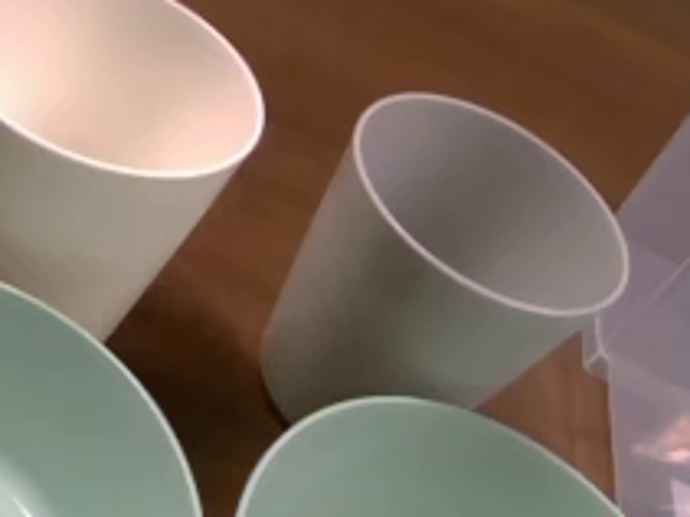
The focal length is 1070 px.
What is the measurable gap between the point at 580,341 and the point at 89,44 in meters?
0.211

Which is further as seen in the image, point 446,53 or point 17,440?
point 446,53

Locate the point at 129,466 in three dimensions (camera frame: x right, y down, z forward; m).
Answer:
(-0.047, 0.045, 0.225)

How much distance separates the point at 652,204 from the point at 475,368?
6.04 inches

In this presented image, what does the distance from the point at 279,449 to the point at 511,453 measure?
0.225 feet

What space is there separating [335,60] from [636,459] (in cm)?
20.5

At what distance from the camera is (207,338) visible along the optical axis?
314 millimetres

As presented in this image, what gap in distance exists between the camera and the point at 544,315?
25.3 cm

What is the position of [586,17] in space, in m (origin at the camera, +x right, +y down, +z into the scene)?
(0.125, -0.128, 0.603)

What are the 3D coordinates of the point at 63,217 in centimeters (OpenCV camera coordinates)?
(-6.1, -0.9, 22.6)

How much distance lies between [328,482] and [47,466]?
0.068 meters

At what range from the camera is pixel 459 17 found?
0.537 meters

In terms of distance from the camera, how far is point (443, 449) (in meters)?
0.271

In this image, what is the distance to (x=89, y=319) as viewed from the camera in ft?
0.854

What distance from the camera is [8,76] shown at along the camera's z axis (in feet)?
0.864

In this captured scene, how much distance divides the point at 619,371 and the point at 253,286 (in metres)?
0.130

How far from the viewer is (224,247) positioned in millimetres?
345

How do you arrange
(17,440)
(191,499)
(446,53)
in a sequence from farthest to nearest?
(446,53) → (17,440) → (191,499)

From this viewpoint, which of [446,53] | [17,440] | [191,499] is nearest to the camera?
[191,499]

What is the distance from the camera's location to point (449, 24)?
528 millimetres

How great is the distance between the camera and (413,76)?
18.85 inches

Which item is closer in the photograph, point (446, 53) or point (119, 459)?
point (119, 459)
